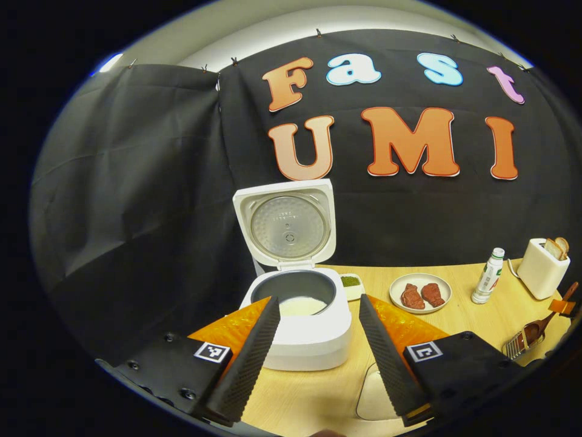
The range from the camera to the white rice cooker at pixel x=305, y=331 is 27.2 cm.
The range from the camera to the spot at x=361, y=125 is 61.4 cm.
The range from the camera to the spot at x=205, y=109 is 82.9 cm.
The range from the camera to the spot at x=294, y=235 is 49.1 cm.
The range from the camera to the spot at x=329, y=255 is 50.1 cm.
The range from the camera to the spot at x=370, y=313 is 10.6 cm.
